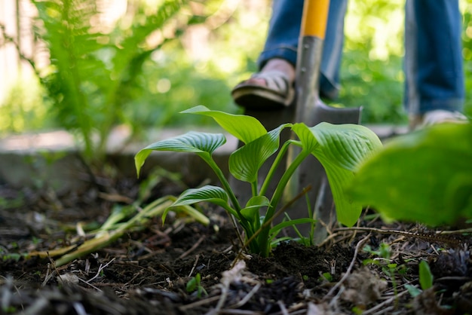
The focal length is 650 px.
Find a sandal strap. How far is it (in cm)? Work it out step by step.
Pixel: (274, 81)
Endpoints: (255, 73), (289, 87)
Span in the image = sqrt((289 - 255)**2 + (87 - 73)**2) = 37 px
Real span ~ 6.1 cm
Depth = focal length * real span / span in the image = 650 * 6.1 / 37 = 107.2 cm
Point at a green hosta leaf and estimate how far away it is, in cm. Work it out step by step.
Pixel: (339, 158)
Endpoints: (330, 123), (354, 222)
Span in the image = sqrt((354 - 330)**2 + (222 - 123)**2) = 102 px
Real span ~ 10.4 cm
Depth = focal length * real span / span in the image = 650 * 10.4 / 102 = 66.3 cm
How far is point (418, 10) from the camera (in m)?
1.28
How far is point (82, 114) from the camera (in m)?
1.47
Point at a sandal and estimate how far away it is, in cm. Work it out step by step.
Pixel: (265, 93)
Endpoints: (232, 96), (293, 88)
Span in the image = sqrt((293 - 232)**2 + (96 - 88)**2) = 62 px
Real span ~ 9.8 cm
Depth = focal length * real span / span in the image = 650 * 9.8 / 62 = 102.7 cm
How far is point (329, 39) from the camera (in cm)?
123.6
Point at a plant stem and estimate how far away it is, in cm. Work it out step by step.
Pixel: (276, 200)
Endpoints: (261, 255), (301, 150)
Span in the image = sqrt((301 - 261)**2 + (255 - 150)**2) = 112 px
Real span ~ 12.7 cm
Depth = focal length * real span / span in the image = 650 * 12.7 / 112 = 73.7 cm
